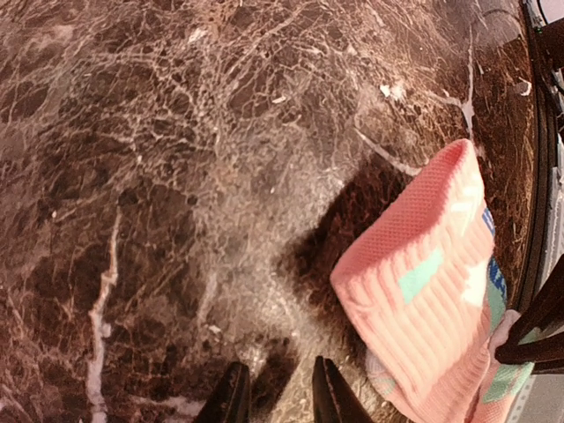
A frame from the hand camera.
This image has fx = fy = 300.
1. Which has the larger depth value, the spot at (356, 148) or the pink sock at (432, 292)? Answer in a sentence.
The spot at (356, 148) is the farther one.
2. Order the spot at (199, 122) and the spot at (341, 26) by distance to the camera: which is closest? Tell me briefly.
The spot at (199, 122), by the look of it.
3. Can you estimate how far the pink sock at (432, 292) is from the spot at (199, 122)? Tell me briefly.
About 3.9 inches, straight-line.
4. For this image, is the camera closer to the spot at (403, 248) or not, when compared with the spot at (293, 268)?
yes
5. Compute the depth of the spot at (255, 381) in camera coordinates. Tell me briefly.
Roughly 3.8 inches from the viewpoint.
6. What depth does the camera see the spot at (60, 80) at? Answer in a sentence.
The camera is 3.1 inches from the spot at (60, 80).
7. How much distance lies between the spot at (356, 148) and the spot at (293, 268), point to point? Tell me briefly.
2.2 inches
